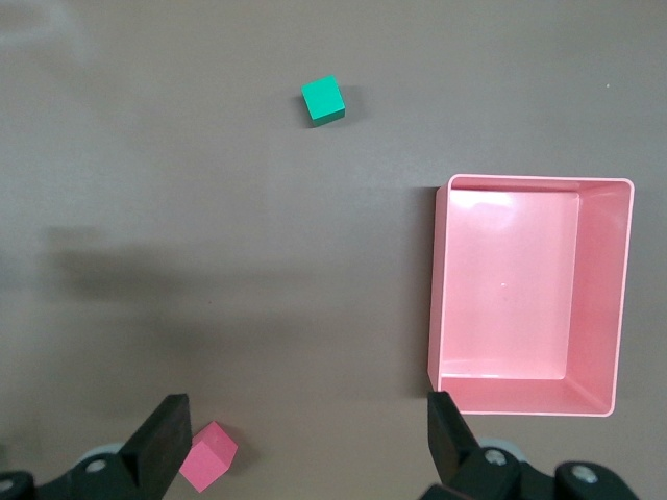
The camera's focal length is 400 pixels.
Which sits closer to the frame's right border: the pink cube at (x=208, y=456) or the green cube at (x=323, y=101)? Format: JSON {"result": "the green cube"}
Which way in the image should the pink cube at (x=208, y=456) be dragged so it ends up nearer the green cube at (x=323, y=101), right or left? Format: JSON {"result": "right"}
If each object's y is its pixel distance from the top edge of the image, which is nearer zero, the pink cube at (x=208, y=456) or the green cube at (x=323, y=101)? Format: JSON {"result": "the green cube"}
